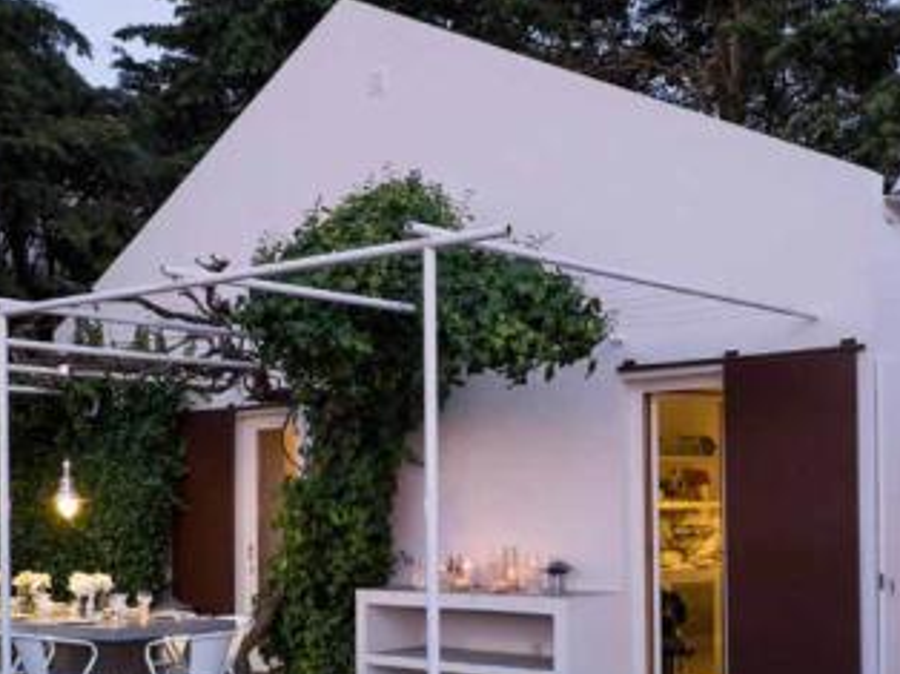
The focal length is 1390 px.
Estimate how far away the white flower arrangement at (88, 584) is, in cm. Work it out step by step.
Edge pixels: (67, 585), (114, 585)
True size ≈ 31.0 cm
Size in pixels = 114 - 67 = 47 px
Distance = focal length × true size / size in pixels = 1390 × 31.0 / 47 = 916.8 cm
